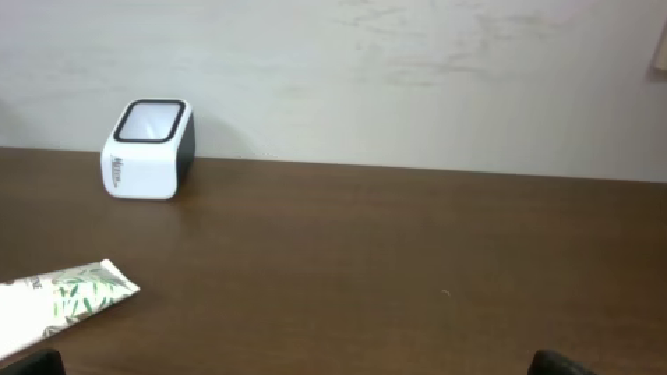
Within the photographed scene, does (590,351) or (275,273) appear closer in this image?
(590,351)

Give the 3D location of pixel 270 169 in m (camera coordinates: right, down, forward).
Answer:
(-0.087, -0.024, 0.608)

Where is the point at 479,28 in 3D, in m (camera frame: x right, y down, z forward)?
(0.167, -0.183, 0.551)

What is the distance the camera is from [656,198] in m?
0.582

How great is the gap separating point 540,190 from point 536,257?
0.160m

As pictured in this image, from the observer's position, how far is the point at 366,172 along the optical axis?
24.07 inches

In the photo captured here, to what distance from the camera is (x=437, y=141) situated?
24.16 inches

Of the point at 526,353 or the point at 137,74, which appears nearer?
the point at 526,353

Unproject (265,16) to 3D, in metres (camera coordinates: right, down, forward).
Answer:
(-0.084, -0.208, 0.555)

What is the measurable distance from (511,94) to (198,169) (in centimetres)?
40.7

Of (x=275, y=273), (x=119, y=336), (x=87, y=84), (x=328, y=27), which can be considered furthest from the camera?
(x=87, y=84)

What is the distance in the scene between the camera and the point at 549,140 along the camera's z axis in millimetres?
606

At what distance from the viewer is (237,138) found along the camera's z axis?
24.59 inches

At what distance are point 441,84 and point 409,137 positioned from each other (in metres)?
0.077

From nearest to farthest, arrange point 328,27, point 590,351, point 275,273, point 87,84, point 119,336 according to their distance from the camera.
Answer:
point 119,336 < point 590,351 < point 275,273 < point 328,27 < point 87,84

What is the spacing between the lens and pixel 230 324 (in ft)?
1.116

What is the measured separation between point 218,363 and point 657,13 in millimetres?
581

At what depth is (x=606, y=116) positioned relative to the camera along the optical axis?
590mm

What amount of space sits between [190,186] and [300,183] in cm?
13.8

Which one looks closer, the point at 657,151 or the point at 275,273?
the point at 275,273

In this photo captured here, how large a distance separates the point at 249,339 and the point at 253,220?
0.176 m

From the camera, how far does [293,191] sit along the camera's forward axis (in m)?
0.551

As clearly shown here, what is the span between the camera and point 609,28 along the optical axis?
1.792 feet
